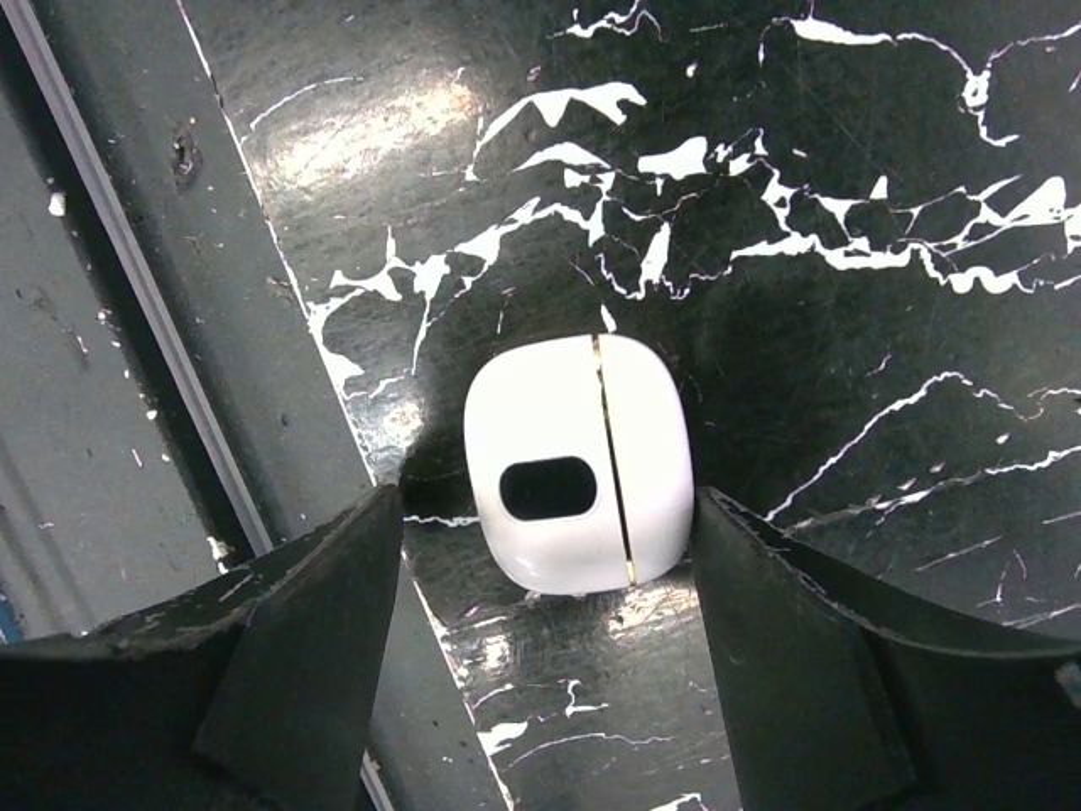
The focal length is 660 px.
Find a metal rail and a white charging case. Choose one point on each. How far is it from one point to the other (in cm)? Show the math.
Metal rail: at (141, 288), depth ~ 15.2 cm
White charging case: at (578, 460), depth ~ 13.3 cm
Offset across the image ~ 10.7 cm
Depth offset = 15.2 - 13.3 = 1.9 cm
Total distance = sqrt(offset across the image**2 + depth offset**2) = sqrt(10.7**2 + 1.9**2) = 10.9 cm
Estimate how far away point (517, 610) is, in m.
0.160
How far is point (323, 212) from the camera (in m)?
0.144
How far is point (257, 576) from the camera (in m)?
0.094
